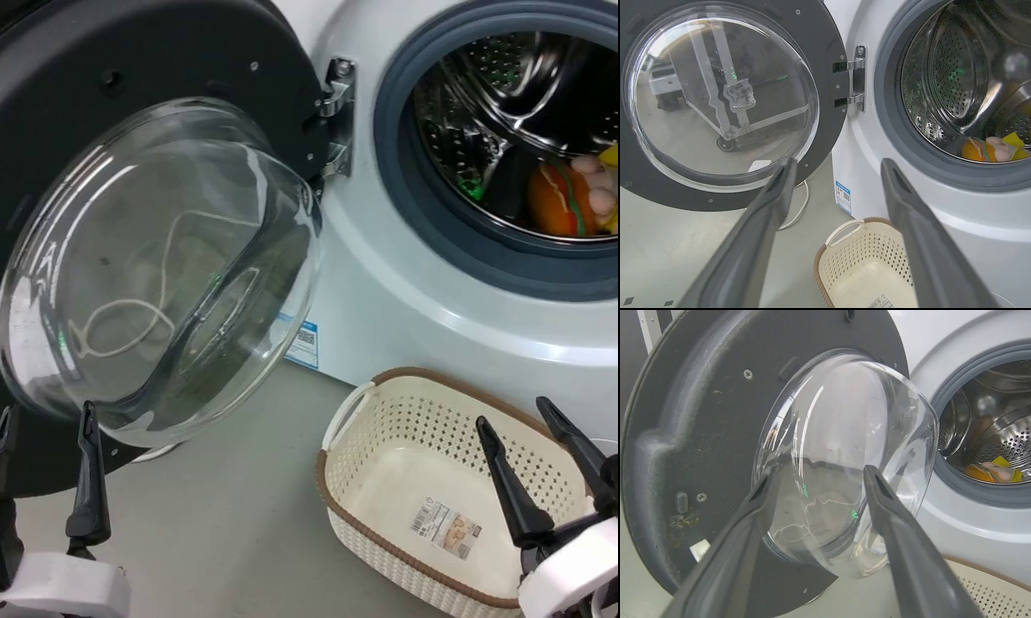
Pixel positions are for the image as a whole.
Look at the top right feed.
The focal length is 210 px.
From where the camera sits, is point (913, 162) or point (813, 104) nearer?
point (813, 104)

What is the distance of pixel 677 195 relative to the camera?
1.294 feet

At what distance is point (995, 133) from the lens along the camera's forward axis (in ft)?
2.001

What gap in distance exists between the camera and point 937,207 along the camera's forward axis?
425mm

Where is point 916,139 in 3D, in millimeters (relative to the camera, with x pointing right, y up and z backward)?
(209, 33, -471)

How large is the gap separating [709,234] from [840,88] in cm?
67.6

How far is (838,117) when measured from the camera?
0.469m

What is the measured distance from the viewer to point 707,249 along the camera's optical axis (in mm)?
686

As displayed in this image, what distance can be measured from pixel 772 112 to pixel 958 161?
0.379 m

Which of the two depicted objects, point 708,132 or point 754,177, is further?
point 754,177

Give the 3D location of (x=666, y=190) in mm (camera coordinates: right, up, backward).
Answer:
(-289, -66, -382)

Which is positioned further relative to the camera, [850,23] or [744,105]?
[850,23]

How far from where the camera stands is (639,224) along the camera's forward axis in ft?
2.602

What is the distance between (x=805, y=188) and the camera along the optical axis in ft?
2.942

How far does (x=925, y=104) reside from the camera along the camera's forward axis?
701 millimetres

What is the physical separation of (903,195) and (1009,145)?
60.1 cm

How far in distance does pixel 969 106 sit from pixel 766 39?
0.645 m

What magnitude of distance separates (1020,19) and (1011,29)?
32mm

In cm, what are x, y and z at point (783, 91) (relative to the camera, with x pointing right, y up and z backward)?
(-6.9, 10.2, -34.4)

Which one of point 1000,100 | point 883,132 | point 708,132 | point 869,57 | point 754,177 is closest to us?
point 708,132

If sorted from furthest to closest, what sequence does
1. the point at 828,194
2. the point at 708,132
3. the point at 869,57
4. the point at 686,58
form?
the point at 828,194
the point at 869,57
the point at 708,132
the point at 686,58

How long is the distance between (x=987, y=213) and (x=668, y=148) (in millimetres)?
545

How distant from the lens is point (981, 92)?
60.2 centimetres
